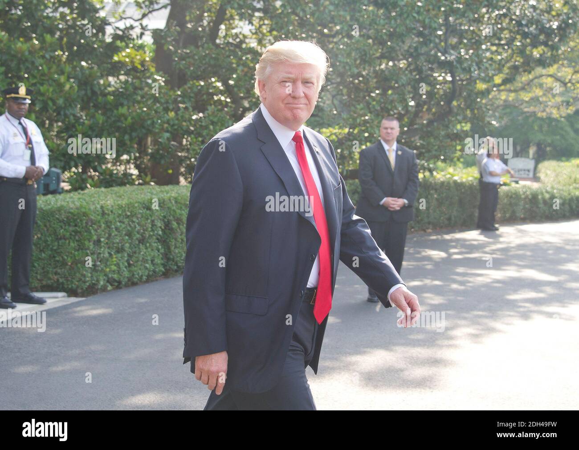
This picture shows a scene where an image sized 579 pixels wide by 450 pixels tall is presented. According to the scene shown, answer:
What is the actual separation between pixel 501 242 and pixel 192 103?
7.12m

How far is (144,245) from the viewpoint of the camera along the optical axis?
9852 millimetres

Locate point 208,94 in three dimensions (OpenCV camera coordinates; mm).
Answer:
(-1617, -2610, 14594)

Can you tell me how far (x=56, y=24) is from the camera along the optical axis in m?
13.1

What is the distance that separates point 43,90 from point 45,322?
518cm

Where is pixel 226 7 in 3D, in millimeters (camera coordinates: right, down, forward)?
(-1198, -4131, 13867)

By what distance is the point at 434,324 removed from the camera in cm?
765

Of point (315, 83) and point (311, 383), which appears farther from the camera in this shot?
point (311, 383)

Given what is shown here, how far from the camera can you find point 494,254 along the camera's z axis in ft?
44.1

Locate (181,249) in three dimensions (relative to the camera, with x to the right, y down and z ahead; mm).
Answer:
(-1591, 359, 10703)

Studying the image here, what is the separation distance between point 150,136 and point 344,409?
9.24m

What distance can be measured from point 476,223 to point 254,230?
17.0 meters

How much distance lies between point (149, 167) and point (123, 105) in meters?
1.59

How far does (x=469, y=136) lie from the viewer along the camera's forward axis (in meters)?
16.8

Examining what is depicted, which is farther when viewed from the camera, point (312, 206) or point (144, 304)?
point (144, 304)

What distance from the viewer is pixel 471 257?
43.0ft

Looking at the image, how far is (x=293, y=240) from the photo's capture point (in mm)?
2910

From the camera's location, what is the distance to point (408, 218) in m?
9.09

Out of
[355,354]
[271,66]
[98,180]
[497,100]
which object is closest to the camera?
[271,66]

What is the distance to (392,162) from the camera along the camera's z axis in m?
9.20

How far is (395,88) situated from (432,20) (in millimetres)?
1759
